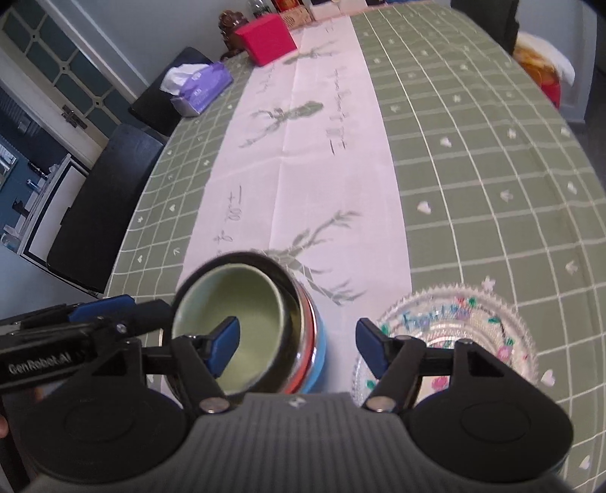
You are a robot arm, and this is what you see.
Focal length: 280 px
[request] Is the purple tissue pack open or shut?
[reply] It is open, with a white tissue sticking out of the top.
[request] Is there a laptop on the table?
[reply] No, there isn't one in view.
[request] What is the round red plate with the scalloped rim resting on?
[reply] The plate is clear, not red; it's on the tablecloth.
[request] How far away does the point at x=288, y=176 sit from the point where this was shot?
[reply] From where the picture was taken, the point at x=288, y=176 is about 37.9 centimeters away.
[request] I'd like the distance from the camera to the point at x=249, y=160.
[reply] The distance between the lens and the point at x=249, y=160 is 43.5 centimeters.
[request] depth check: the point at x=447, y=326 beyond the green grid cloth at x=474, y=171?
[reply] nope
